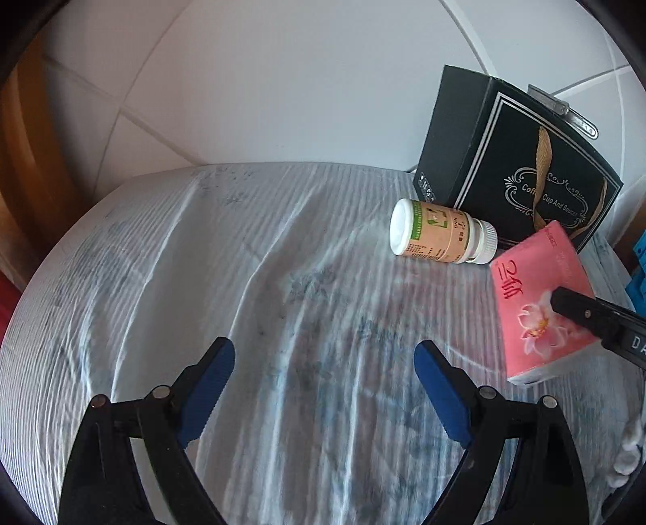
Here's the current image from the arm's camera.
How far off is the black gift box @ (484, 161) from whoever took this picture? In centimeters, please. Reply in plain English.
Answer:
The distance from the camera to the black gift box @ (484, 161) is 16.5 centimeters.
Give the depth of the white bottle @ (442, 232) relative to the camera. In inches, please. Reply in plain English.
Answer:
Seen from the camera, the white bottle @ (442, 232) lies at a depth of 7.3 inches.
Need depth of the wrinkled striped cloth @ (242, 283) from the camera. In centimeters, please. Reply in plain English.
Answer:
The distance from the camera to the wrinkled striped cloth @ (242, 283) is 19.1 centimeters.
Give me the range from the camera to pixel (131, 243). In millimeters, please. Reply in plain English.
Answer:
Pixel (131, 243) appears at a camera distance of 211 millimeters.
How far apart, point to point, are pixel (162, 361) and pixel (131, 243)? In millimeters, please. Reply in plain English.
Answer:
The actual distance between pixel (162, 361) and pixel (131, 243) is close to 150 millimeters.
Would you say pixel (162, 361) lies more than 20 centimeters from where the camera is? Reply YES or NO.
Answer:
NO
